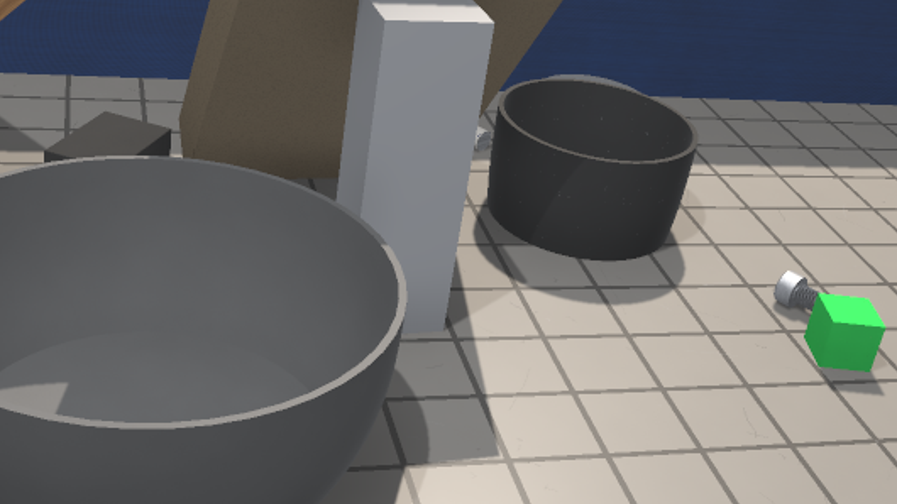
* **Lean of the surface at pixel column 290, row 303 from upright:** 17°
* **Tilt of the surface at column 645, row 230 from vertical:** 5°
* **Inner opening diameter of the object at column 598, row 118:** 111 mm
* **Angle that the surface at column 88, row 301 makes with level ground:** 67°
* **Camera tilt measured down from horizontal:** 29°
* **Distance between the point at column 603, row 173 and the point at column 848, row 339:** 153 mm
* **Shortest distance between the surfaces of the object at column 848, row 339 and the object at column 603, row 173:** 100 mm
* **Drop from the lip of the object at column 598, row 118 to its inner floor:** 61 mm
